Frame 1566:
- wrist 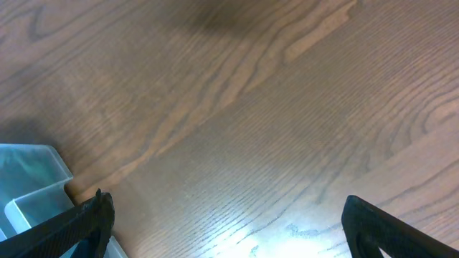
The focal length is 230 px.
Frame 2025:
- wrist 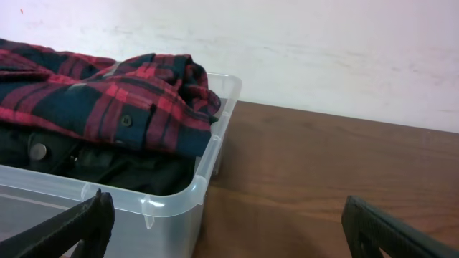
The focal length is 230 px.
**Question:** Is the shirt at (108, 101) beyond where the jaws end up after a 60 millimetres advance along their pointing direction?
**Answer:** Yes

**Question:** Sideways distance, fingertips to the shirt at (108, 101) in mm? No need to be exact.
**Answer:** Left: 107 millimetres

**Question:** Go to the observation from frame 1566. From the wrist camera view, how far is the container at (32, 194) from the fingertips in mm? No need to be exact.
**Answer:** 292 millimetres

